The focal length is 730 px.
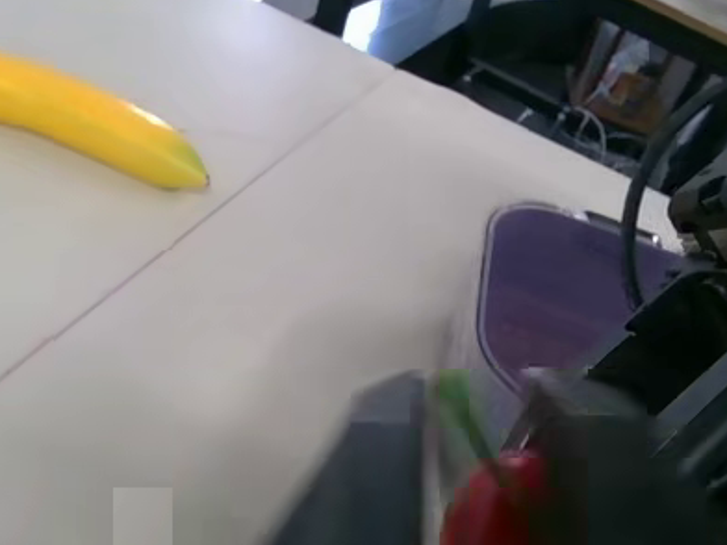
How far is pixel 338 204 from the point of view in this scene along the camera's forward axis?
0.443m

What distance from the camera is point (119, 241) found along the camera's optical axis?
0.367 meters

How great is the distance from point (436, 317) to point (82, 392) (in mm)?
178

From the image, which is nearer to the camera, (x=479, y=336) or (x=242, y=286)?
(x=479, y=336)

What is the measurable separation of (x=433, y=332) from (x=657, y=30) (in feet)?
2.918

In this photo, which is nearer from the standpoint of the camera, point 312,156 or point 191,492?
point 191,492

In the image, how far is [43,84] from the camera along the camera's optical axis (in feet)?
1.322

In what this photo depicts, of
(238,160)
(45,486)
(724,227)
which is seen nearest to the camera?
(724,227)

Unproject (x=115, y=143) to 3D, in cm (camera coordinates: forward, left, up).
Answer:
(40.4, 13.1, 6.8)

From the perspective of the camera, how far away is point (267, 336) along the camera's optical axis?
1.129 feet

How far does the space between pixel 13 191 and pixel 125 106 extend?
76mm

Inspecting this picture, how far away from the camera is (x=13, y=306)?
317 millimetres

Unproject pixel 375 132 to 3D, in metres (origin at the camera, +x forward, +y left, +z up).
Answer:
(0.526, -0.009, 0.098)

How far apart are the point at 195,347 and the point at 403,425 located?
26.3 centimetres

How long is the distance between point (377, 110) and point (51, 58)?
218 millimetres

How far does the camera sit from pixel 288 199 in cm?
43.3

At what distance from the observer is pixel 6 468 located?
25.9 cm

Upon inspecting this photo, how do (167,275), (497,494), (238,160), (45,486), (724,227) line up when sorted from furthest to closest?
(238,160), (167,275), (45,486), (724,227), (497,494)

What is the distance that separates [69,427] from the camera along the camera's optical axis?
27.9cm

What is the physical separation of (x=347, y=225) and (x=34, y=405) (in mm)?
204

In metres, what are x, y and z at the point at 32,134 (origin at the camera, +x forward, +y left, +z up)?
(0.413, 0.178, 0.074)

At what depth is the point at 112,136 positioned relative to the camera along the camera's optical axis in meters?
0.403
